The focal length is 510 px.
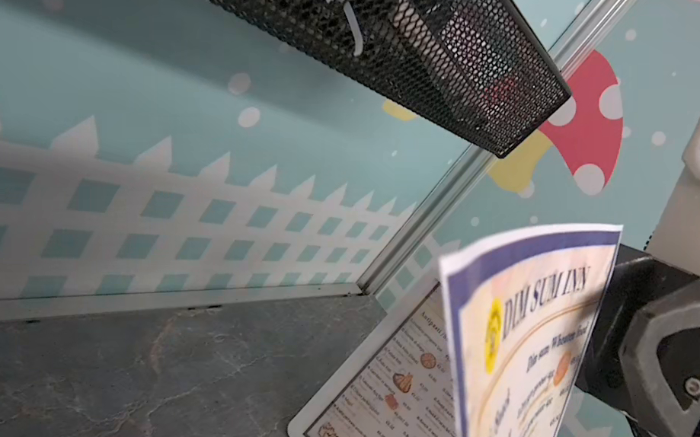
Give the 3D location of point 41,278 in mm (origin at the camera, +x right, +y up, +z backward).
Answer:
(-253, -54, -511)

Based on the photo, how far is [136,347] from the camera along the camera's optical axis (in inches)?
19.94

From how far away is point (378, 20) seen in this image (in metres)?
0.265

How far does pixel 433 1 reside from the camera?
0.891 feet

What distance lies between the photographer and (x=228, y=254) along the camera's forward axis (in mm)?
644

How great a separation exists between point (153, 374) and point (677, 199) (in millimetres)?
447

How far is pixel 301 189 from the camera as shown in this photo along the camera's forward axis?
0.640m

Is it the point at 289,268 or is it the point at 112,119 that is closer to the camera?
the point at 112,119

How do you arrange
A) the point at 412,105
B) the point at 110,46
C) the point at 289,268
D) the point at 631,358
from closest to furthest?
the point at 631,358 → the point at 412,105 → the point at 110,46 → the point at 289,268

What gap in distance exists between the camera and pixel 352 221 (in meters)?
0.757

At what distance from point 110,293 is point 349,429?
0.876ft

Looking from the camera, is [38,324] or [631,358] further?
[38,324]

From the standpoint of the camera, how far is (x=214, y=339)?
0.571 meters

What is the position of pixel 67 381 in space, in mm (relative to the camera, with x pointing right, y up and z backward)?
(-209, -122, -444)

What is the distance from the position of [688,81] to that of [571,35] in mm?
178

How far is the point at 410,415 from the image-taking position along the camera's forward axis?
494mm

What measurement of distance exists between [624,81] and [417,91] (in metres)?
0.525

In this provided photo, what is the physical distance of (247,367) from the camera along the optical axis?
56.6cm

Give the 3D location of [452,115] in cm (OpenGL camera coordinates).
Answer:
(7.4, 6.7, -36.4)

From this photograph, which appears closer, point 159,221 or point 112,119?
point 112,119

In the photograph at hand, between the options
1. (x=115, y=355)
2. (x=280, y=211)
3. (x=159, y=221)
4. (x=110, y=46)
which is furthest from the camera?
(x=280, y=211)

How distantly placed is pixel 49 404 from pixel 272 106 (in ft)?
0.951

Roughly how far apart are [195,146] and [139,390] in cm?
20.3
